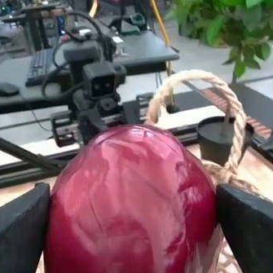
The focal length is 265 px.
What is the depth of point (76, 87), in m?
0.478
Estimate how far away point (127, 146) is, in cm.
9.4
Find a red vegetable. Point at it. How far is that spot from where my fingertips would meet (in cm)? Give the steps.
Where the fingertips would meet: at (139, 193), depth ~ 10.9 cm
Red vegetable: at (130, 203), depth ~ 8.2 cm
Ahead = object depth - fingertip depth = 8.2 - 10.9 = -2.7 cm
Right of the fingertips ~ -0.5 cm
Down from the fingertips ~ -0.1 cm
Total distance = sqrt(ahead**2 + right**2 + down**2) = sqrt((-2.7)**2 + (-0.5)**2 + (-0.1)**2) = 2.7 cm
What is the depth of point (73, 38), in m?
0.464
